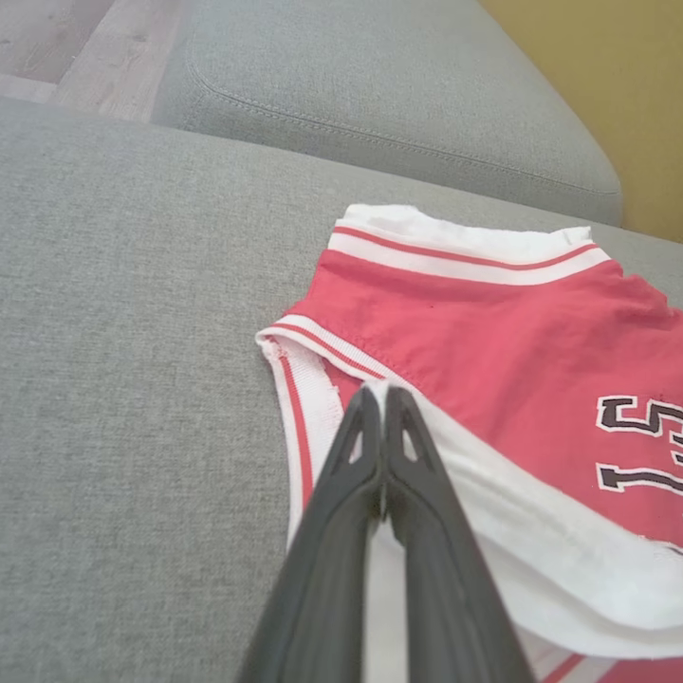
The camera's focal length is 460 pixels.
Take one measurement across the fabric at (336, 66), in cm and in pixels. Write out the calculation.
Real size ≈ 50.4 cm
Edges: (180, 32), (578, 120)
Size in pixels = √((578 − 180)² + (120 − 32)²) = 408 px
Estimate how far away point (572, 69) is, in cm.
75.7
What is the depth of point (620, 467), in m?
0.20
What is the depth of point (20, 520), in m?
0.13
